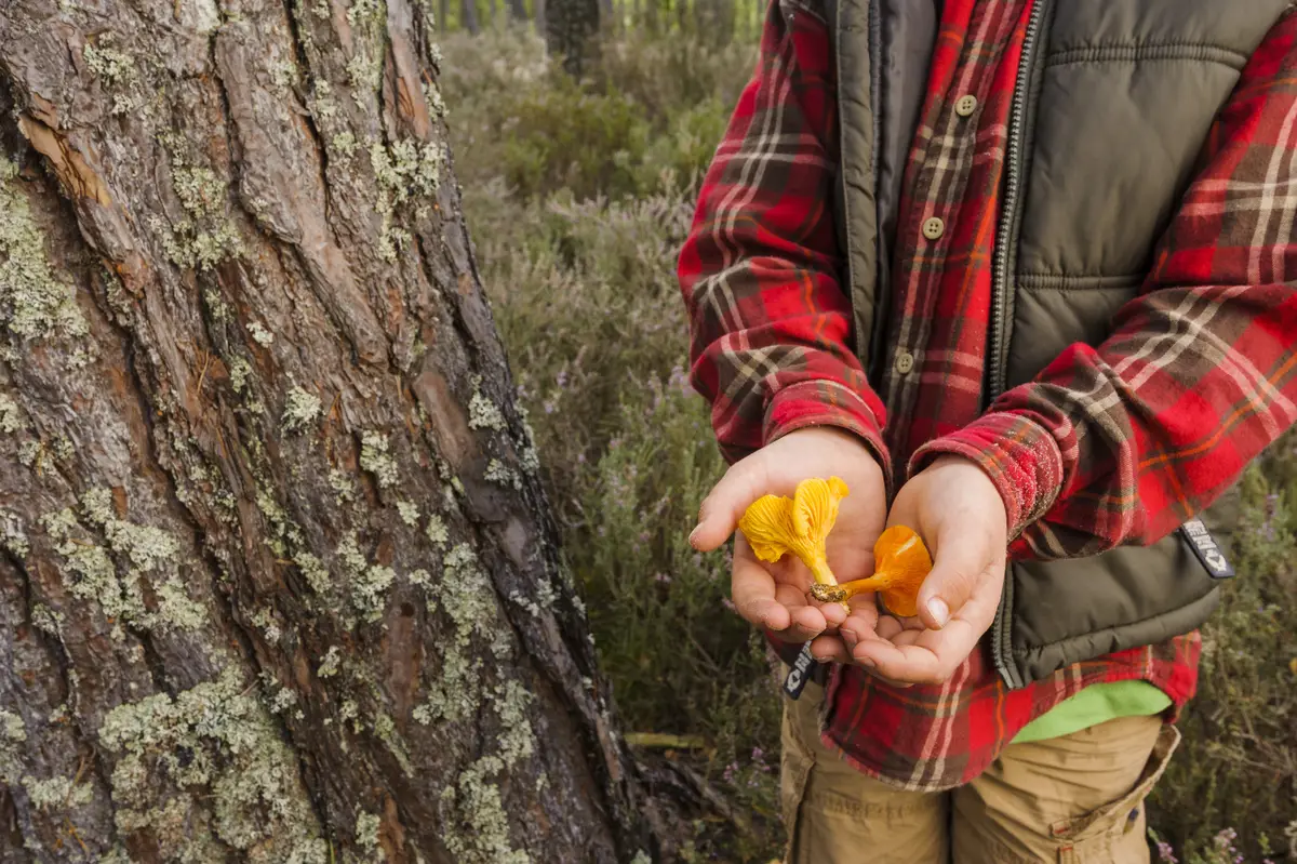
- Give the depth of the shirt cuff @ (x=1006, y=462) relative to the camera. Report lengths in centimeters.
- 64.9 cm
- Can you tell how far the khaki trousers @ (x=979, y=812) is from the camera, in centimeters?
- 87.8 cm
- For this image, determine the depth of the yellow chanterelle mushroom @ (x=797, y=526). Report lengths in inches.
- 26.4 in
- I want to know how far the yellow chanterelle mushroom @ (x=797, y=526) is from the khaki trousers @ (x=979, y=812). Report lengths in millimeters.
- 367 mm
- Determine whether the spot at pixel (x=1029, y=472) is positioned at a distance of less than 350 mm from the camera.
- no
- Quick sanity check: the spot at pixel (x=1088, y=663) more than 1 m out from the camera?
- no
